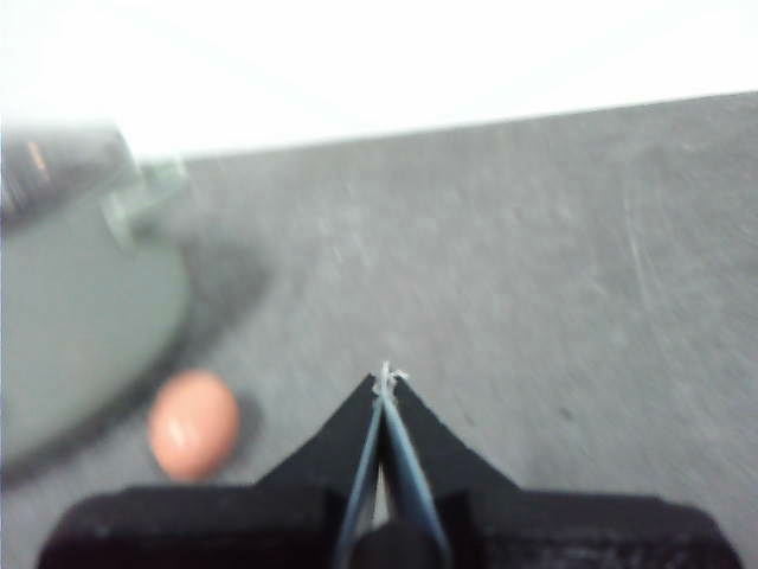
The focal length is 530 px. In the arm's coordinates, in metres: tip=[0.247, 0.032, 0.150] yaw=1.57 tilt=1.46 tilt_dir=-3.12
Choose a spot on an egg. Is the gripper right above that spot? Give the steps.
Egg: pixel (193, 424)
Where the gripper would land: below the picture
Gap right in the picture ≈ -0.116 m
Gap up in the picture ≈ 0.105 m
Picture right, in the arm's axes = (cos(yaw), sin(yaw)) = (cos(1.57), sin(1.57)) = (0.001, 1.000)
Picture up, in the arm's axes = (-sin(yaw), cos(yaw)) = (-1.000, 0.001)
Move = gap right × picture right + gap up × picture up = -0.116 × (0.001, 1.000) + 0.105 × (-1.000, 0.001) = (-0.105, -0.116) m
New position = tip + move = (0.247, 0.032) + (-0.105, -0.116) = (0.142, -0.084) m
Distance to move = √((-0.105)² + (-0.116)²) = 0.156 m
Lined up (within 0.02 m)? 0.156 ≥ 0.02, so no
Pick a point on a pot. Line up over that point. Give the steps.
Pot: pixel (71, 296)
Where the gripper would land: below the picture
Gap right in the picture ≈ -0.175 m
Gap up in the picture ≈ 0.144 m
Picture right, in the arm's axes = (cos(yaw), sin(yaw)) = (cos(1.57), sin(1.57)) = (0.001, 1.000)
Picture up, in the arm's axes = (-sin(yaw), cos(yaw)) = (-1.000, 0.001)
Move = gap right × picture right + gap up × picture up = -0.175 × (0.001, 1.000) + 0.144 × (-1.000, 0.001) = (-0.144, -0.175) m
New position = tip + move = (0.247, 0.032) + (-0.144, -0.175) = (0.103, -0.143) m
Distance to move = √((-0.144)² + (-0.175)²) = 0.227 m
Already lined up (within 0.02 m)? 0.227 ≥ 0.02, so no
